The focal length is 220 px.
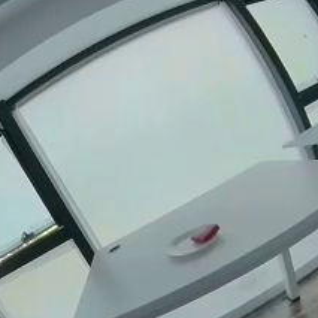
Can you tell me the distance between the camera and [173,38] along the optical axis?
146.7 centimetres

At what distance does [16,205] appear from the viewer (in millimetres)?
1191

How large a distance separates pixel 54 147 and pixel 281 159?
1.481 meters

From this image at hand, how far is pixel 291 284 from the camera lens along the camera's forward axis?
1.087 m

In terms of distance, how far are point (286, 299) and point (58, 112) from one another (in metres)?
1.691

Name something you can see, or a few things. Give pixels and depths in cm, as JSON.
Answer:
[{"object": "plate", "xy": [184, 241], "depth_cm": 63.8}]

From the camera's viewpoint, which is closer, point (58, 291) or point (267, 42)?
point (58, 291)

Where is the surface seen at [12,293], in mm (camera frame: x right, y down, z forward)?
(-925, 847, 1069)

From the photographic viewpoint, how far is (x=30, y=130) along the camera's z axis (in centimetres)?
121.0

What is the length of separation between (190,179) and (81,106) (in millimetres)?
781

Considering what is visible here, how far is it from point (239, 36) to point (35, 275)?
2085mm

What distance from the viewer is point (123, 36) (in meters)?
1.332

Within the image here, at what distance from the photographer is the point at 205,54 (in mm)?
1504

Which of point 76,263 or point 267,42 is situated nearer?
point 76,263

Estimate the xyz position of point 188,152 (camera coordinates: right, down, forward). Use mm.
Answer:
(180, -37, 1427)

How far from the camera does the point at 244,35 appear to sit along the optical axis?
1.569 metres

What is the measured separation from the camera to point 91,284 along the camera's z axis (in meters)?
0.597
